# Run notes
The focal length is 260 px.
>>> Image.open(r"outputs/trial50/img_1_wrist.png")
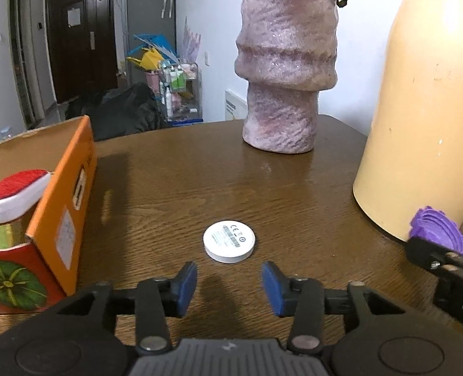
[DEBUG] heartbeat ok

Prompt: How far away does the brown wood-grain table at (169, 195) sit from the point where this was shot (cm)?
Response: 26.4 cm

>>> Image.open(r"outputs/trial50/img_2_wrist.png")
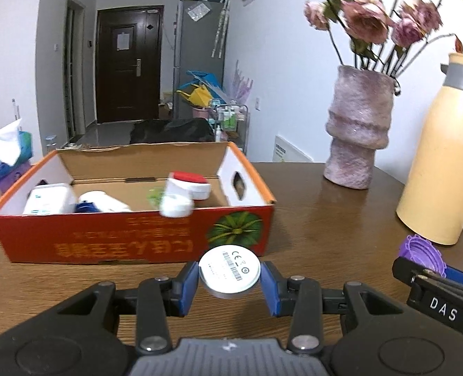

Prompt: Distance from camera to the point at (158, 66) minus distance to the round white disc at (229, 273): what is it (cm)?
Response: 389.5 cm

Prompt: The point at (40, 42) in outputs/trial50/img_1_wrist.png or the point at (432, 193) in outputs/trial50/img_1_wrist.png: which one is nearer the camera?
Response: the point at (432, 193) in outputs/trial50/img_1_wrist.png

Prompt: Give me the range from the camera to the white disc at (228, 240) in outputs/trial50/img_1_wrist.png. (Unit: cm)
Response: 20.1 cm

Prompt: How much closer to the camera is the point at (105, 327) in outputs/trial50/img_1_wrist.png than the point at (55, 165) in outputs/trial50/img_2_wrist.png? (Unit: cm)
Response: 30.7 cm

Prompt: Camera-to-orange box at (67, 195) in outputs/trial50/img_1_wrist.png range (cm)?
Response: 17.9 cm

